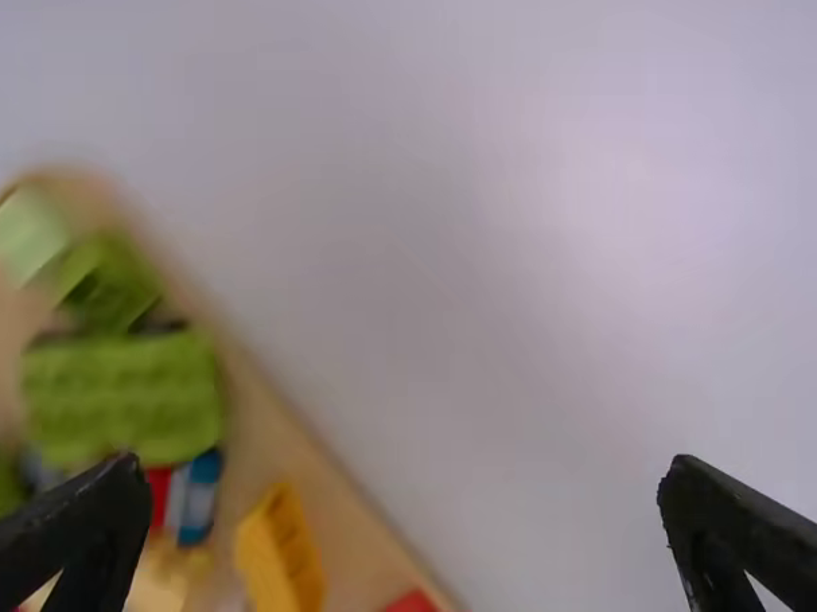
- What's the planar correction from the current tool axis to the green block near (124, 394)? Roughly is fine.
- left 119 mm, down 66 mm
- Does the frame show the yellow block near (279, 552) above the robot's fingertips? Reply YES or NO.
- NO
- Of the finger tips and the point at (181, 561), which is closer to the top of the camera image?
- the finger tips
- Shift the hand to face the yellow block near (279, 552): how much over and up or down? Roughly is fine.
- left 52 mm, down 129 mm
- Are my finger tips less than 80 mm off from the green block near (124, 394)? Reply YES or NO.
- NO
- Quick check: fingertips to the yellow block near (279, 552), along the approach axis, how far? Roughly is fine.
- 85 mm
